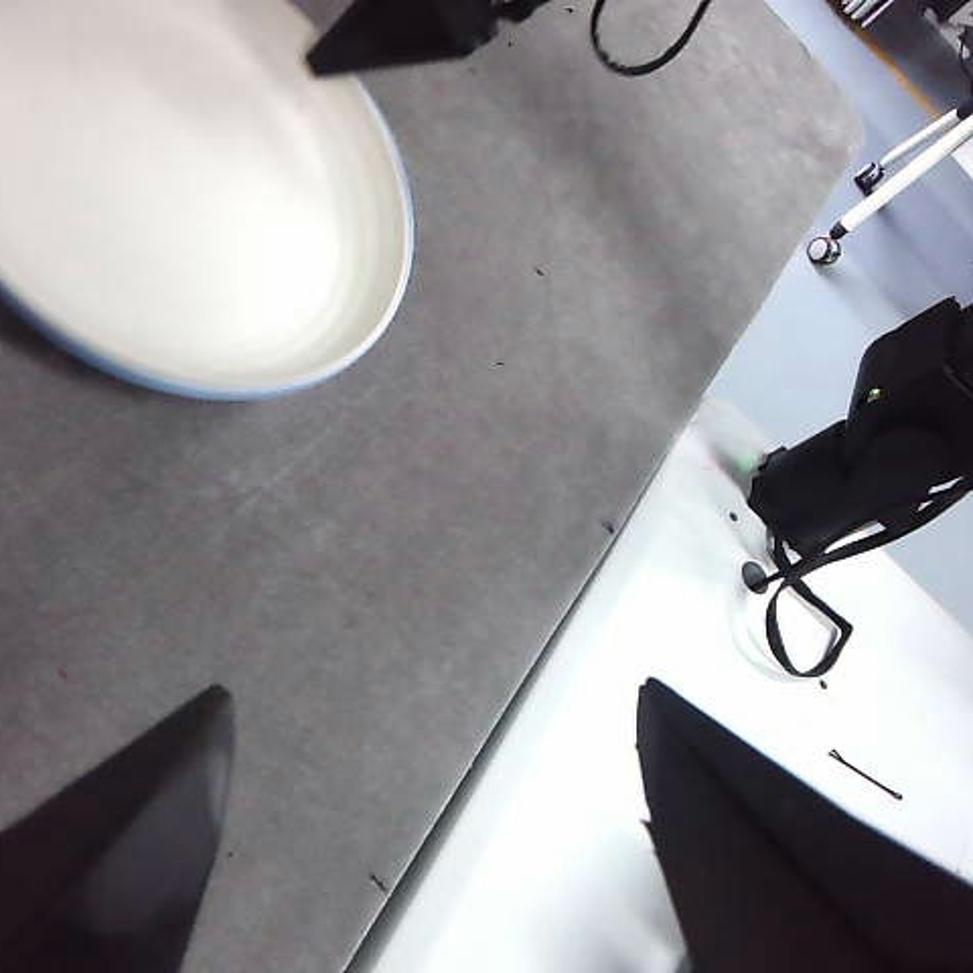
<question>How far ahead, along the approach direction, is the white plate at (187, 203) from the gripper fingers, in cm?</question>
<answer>34.1 centimeters</answer>
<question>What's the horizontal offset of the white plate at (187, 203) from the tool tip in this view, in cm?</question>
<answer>11.7 centimeters to the left</answer>
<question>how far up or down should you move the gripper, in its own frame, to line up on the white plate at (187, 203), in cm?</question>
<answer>4.5 centimeters up</answer>
